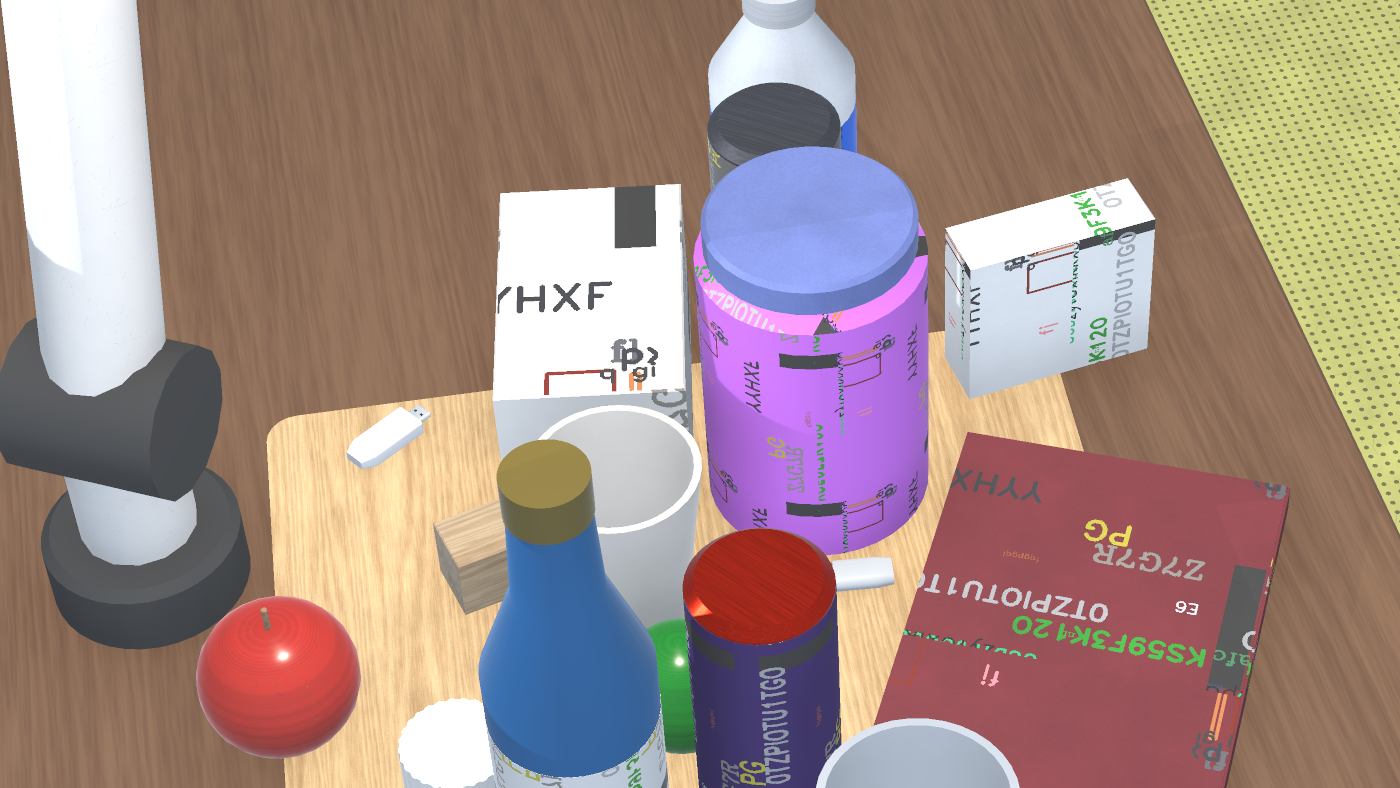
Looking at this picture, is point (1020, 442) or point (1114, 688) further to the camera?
point (1020, 442)

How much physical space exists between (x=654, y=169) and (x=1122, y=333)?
240 mm

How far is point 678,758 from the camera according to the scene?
1.232 m

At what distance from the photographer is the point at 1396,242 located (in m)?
2.695

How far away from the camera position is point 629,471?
1.266 m

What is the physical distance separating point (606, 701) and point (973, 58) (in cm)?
54.4

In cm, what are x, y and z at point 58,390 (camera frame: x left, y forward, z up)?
(24.0, 121.2, 0.1)

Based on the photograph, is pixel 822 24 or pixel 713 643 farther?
pixel 822 24

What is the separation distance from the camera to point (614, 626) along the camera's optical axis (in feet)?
3.479

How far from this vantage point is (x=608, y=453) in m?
1.260

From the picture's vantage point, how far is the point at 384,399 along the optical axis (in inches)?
54.21

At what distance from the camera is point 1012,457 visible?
4.315ft

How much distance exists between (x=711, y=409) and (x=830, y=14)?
335 millimetres

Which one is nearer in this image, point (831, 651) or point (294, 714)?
point (831, 651)

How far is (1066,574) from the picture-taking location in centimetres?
126.9

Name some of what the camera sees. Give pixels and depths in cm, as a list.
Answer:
- box [590, 307]: 130.0 cm
- USB stick [863, 573]: 128.3 cm

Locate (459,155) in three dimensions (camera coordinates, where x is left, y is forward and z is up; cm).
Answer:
(11.0, 148.6, 10.9)

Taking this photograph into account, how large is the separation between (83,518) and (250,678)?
0.108 metres
